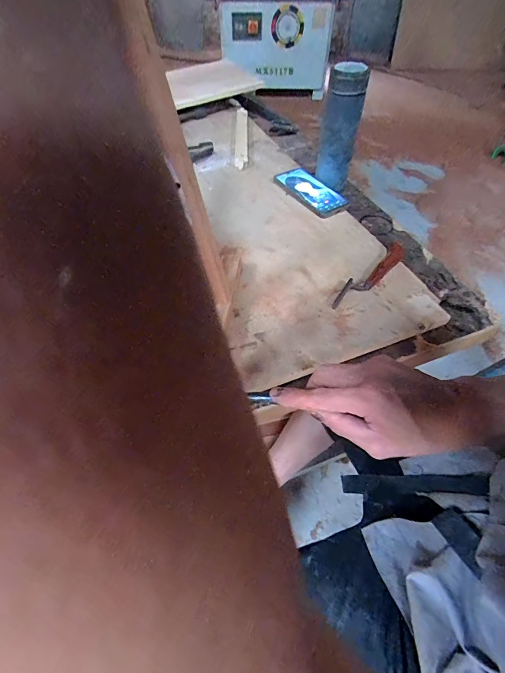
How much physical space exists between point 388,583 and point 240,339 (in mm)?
357

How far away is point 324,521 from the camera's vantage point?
97.8cm

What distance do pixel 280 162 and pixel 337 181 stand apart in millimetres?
147

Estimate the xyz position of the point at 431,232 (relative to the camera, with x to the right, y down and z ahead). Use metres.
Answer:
(0.936, -0.545, 1.772)

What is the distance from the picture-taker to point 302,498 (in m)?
1.015

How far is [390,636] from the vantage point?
382mm

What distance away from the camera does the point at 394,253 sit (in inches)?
21.78

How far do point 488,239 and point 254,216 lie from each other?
162.7cm

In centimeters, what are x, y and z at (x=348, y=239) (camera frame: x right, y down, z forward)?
(17.0, -17.1, 59.5)

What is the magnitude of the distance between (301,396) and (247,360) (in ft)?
0.470

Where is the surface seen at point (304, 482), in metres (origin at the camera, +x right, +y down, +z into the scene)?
(0.161, 0.449, 1.040)

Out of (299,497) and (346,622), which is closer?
(346,622)

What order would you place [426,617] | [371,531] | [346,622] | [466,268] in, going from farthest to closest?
[466,268] → [371,531] → [346,622] → [426,617]

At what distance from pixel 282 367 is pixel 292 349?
3.2 centimetres

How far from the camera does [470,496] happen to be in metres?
0.427

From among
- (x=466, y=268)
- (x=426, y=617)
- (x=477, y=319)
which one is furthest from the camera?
(x=466, y=268)

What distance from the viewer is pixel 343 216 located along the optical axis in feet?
2.098

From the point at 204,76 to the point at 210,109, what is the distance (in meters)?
0.077

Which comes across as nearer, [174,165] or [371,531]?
[174,165]

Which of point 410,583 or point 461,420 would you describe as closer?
point 461,420

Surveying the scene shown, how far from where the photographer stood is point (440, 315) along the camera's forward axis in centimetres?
49.7

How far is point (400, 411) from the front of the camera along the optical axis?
268 millimetres

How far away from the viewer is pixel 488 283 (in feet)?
4.996
